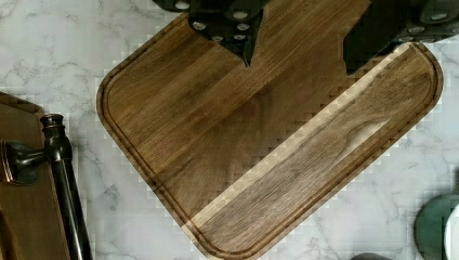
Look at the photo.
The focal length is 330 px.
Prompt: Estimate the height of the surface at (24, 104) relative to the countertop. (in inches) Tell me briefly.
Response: It's 1.3 inches up.

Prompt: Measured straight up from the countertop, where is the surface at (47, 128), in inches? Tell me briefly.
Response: Its height is 3.1 inches.

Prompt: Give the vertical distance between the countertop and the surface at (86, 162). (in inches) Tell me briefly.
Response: Its height is 0.0 inches.

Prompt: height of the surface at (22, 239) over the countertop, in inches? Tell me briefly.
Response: It's 3.8 inches up.

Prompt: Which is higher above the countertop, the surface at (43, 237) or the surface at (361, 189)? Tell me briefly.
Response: The surface at (43, 237) is higher.

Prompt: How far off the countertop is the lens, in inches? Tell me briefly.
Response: It's 17.3 inches up.

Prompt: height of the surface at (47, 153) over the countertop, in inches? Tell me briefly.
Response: Its height is 3.0 inches.

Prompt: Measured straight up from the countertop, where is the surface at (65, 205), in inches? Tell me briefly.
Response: Its height is 3.3 inches.

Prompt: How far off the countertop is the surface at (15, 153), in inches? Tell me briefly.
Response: It's 3.5 inches up.

